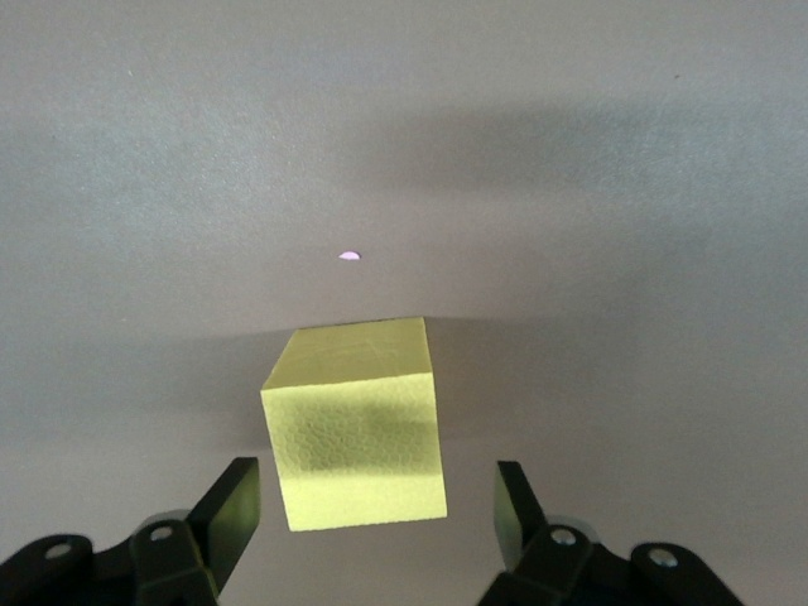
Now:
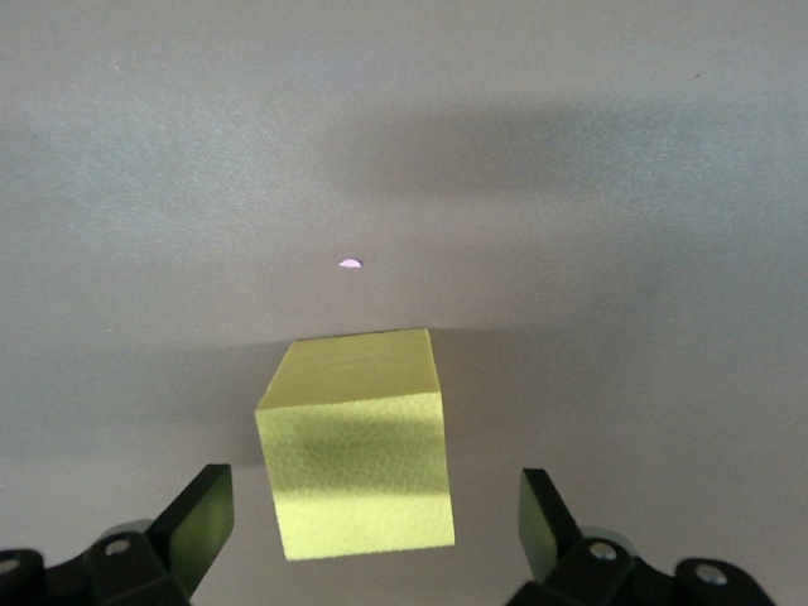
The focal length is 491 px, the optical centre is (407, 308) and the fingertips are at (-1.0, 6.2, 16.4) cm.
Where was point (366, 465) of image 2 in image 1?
[363, 441]
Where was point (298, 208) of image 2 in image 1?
[300, 204]
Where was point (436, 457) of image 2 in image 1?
[428, 434]
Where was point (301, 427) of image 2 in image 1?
[302, 406]
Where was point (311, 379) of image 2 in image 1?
[312, 363]
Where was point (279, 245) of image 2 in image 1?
[283, 238]
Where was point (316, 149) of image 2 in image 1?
[317, 148]
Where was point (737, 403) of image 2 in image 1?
[720, 388]
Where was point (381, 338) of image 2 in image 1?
[379, 326]
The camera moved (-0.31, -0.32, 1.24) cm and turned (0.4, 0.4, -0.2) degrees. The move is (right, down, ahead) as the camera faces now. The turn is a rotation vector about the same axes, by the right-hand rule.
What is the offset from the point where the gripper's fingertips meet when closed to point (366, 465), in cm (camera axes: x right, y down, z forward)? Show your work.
In image 1: (363, 441)
Lens distortion: small
With the camera's turn undone = (363, 441) rotated by (-0.4, -0.4, 0.2) degrees = (359, 445)
Disparity in y = 445 − 465 = -20 px
Pixels from centre = 445 − 308 = 137 px
Depth = (focal length × move down − pixels from centre × move ahead) / disparity = (491 × (-0.32) − 137 × 1.24) / (-20) = (-157.12 − 169.88) / (-20) = -327 / (-20) = 16.4 cm
Right of the camera = (x − centre x) × depth / focal length = (366 − 407) × 16.4 / 491 = -1.4 cm
Down from the camera = (y − centre y) × depth / focal length = (465 − 308) × 16.4 / 491 = 5.2 cm
From the fingertips = (right, down, depth) − fingertips = (-1.4, 5.2, 16.4) − (-1.0, 6.2, 16.4) = (-0.4, -1.0, 0.0) cm
Would the fingertips close on that exact spot? yes
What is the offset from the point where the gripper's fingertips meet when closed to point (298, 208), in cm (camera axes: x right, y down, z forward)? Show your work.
In image 1: (300, 204)
Lens distortion: small
With the camera's turn undone = (300, 204) rotated by (-0.4, -0.4, 0.2) degrees = (297, 207)
Disparity in x = 297 − 298 = -1 px, too small to triangulate
Depth by eye ≈ 20.1 cm
Right of the camera = (x − centre x) × depth / focal length = (298 − 407) × 20.1 / 491 = -4.5 cm
Down from the camera = (y − centre y) × depth / focal length = (208 − 308) × 20.1 / 491 = -4.1 cm
From the fingertips = (right, down, depth) − fingertips = (-4.5, -4.1, 20.1) − (-1.0, 6.2, 16.4) = (-3.5, -10.3, 3.7) cm
Would the fingertips close on that exact spot? no
